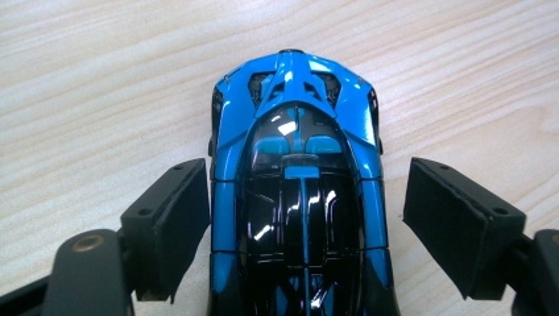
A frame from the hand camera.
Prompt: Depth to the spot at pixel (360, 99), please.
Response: About 9.9 centimetres.

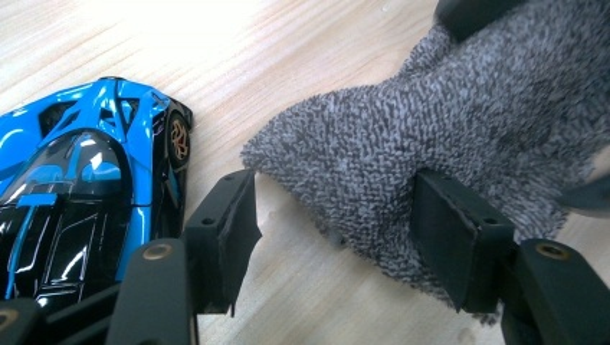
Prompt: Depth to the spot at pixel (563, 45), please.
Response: About 10.3 centimetres.

